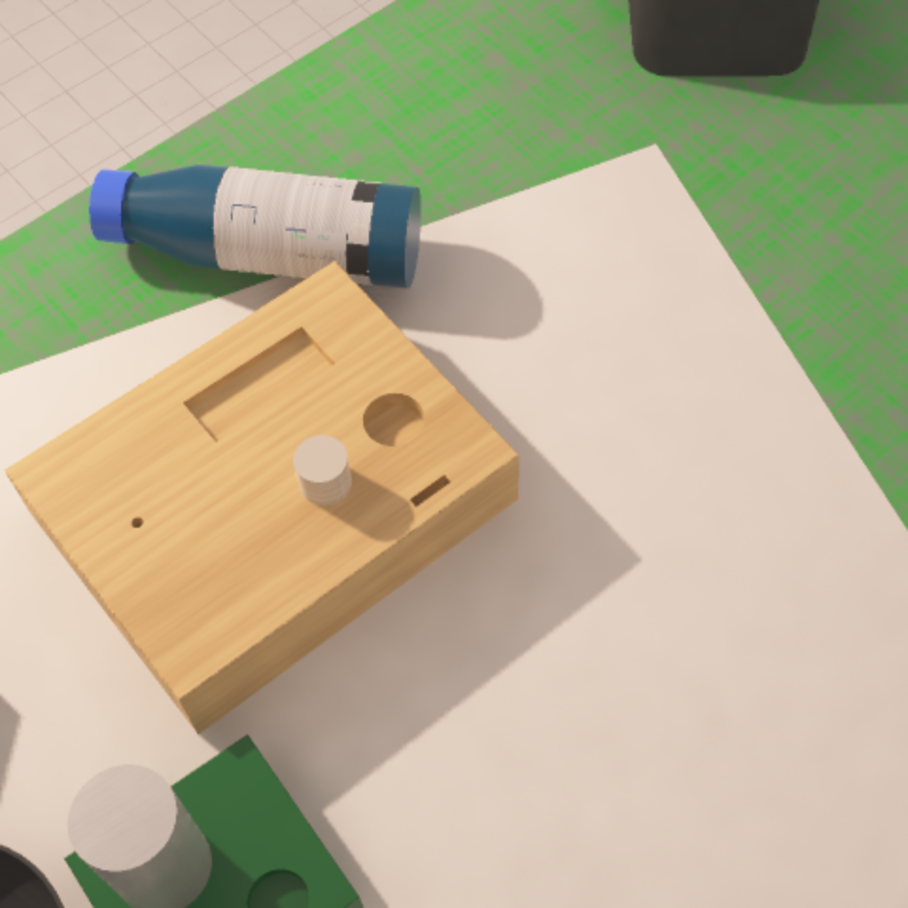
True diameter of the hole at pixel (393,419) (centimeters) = 2.3
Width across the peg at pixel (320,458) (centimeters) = 1.9
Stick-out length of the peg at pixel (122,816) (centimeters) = 6.0
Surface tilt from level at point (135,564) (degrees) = 0
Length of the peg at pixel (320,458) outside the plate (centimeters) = 1.8
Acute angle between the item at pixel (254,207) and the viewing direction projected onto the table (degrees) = 79
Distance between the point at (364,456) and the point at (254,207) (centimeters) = 12.3
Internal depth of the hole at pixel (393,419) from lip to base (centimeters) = 0.9
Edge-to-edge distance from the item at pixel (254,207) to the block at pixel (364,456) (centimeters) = 0.5
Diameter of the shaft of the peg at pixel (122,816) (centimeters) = 3.2
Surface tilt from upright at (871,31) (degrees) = 90
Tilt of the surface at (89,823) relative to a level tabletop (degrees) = 0
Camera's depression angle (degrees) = 61
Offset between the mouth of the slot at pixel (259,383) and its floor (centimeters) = 0.5
